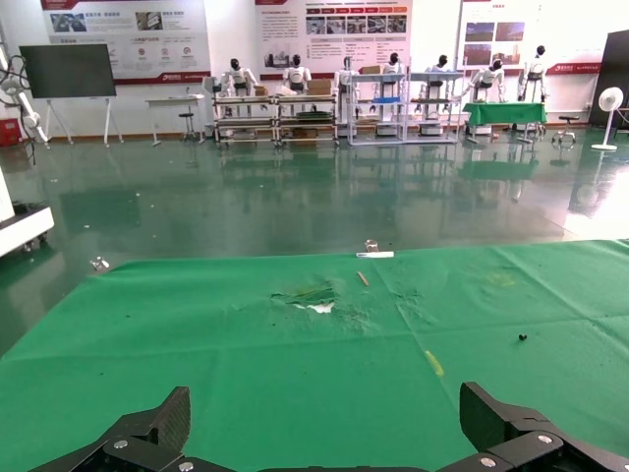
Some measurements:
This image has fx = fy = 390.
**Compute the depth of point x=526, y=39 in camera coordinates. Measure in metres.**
Approximately 5.27 meters

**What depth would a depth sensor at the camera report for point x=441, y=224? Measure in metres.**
Approximately 2.85 meters

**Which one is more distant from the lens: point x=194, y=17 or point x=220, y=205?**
Point x=194, y=17

